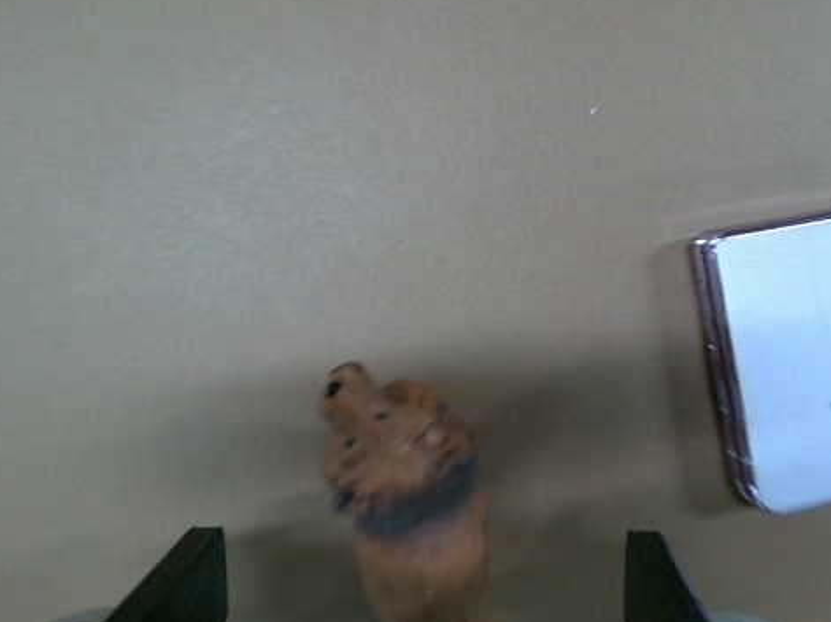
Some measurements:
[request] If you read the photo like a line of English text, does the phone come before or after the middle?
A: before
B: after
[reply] B: after
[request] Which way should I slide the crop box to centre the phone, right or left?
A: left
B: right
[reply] B: right
